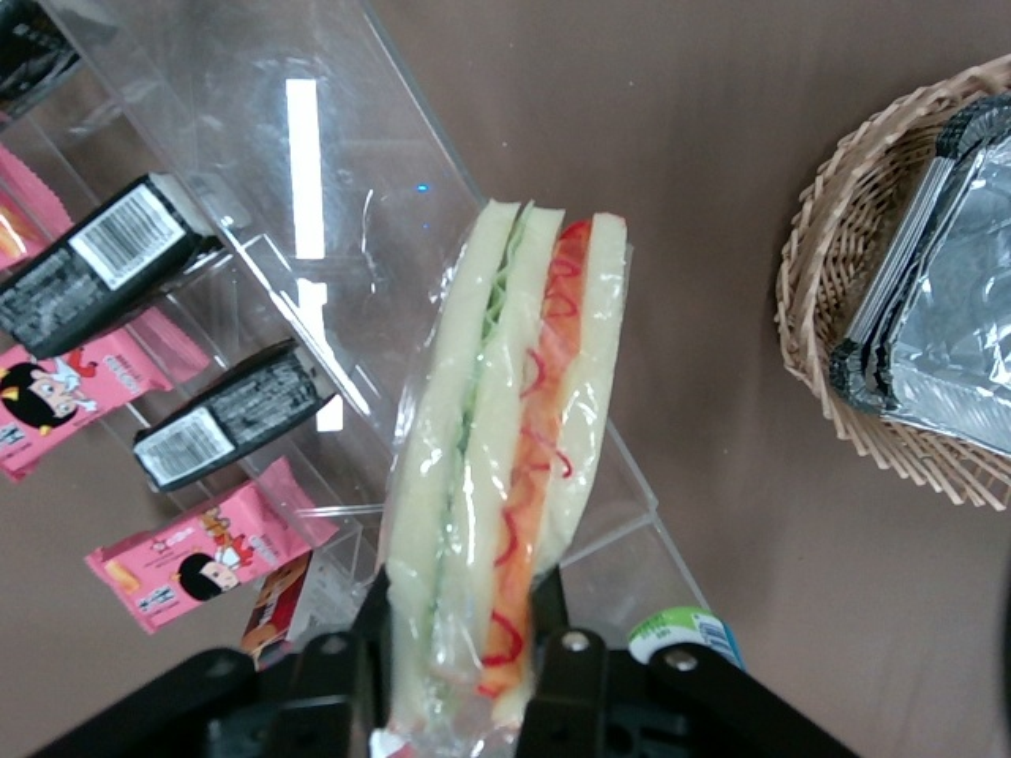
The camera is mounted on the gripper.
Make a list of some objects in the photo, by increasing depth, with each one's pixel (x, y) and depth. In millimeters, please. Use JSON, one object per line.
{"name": "clear plastic container", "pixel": [343, 210], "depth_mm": 197}
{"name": "black snack package", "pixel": [101, 270], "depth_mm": 199}
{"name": "black snack package", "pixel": [256, 401], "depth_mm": 219}
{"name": "pink snack packet", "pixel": [32, 215], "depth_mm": 269}
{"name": "pink snack packet", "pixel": [43, 403], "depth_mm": 289}
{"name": "pink snack packet", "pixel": [229, 540], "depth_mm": 323}
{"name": "silver foil packet", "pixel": [945, 349], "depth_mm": 337}
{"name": "wicker basket", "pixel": [845, 221], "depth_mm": 353}

